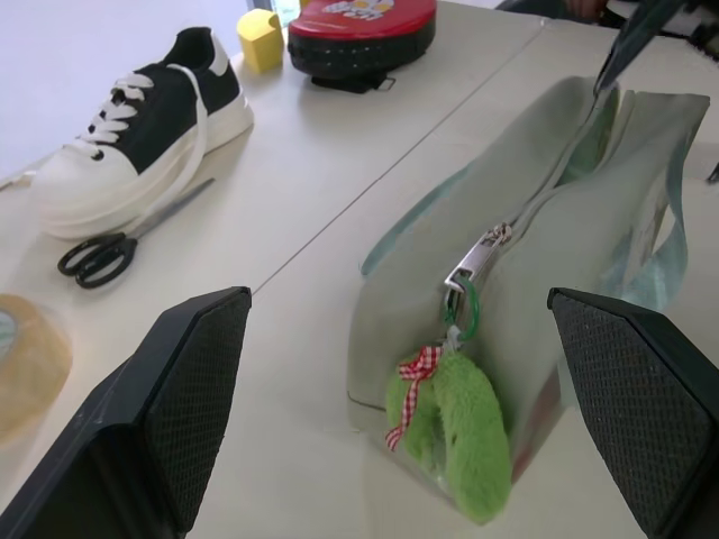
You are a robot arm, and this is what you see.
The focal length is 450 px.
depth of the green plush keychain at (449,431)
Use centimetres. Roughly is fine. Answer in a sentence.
The range from the camera to the green plush keychain at (449,431) is 15cm.
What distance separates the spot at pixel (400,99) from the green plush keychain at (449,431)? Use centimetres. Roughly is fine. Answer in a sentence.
Taking depth into account, the spot at pixel (400,99) and the green plush keychain at (449,431) are 49cm apart.
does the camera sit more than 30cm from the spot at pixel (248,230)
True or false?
true
